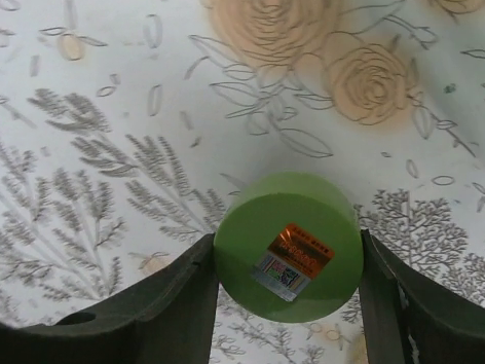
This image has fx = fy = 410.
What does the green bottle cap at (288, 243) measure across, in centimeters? 4.7
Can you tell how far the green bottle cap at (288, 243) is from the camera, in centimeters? 12.9
